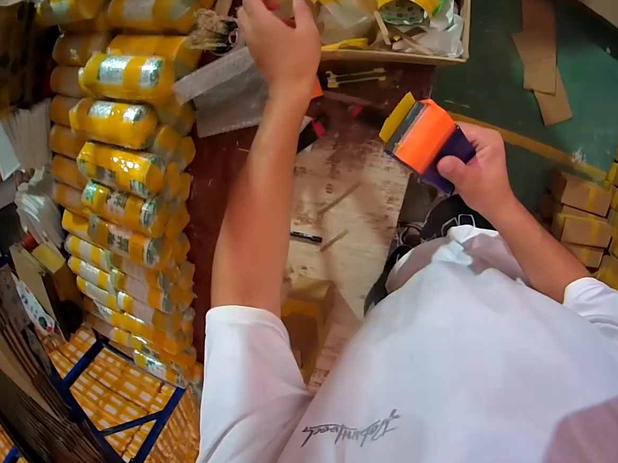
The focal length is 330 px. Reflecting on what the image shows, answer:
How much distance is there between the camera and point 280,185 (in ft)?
1.160

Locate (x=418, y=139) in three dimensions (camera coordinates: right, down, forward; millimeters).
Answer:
(88, -75, 248)

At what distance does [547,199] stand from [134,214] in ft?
5.134

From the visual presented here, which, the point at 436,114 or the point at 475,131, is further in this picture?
the point at 475,131

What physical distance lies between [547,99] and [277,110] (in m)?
1.364

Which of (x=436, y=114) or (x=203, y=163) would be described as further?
(x=203, y=163)

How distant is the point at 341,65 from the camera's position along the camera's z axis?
64.4 centimetres

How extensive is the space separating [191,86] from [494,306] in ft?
2.024

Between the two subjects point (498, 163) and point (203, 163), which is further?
point (203, 163)

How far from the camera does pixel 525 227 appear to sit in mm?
304

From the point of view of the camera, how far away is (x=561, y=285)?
302 millimetres

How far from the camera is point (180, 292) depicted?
3.079 feet

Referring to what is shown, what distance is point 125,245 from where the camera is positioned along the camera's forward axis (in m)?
0.713

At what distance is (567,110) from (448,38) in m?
1.189

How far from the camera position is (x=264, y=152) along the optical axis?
33.7cm

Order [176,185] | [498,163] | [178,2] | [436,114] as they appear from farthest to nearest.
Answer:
[176,185] > [178,2] > [498,163] > [436,114]

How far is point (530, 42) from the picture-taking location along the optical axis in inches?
38.83

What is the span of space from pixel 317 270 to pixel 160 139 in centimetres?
53.2

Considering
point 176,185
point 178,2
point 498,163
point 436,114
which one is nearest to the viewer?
point 436,114

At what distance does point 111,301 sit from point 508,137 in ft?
5.607

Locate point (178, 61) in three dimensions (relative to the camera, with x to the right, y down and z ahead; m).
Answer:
(-0.280, -0.341, 0.566)

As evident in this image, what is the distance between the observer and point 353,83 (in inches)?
25.72

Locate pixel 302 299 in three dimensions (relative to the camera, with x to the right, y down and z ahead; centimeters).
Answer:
(-1.9, 16.3, 78.0)
